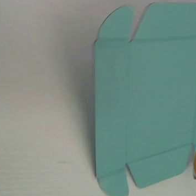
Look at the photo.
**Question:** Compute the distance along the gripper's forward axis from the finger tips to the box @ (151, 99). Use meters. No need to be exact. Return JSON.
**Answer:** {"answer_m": 0.12}

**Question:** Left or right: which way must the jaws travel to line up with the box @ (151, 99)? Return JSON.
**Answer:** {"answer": "right"}

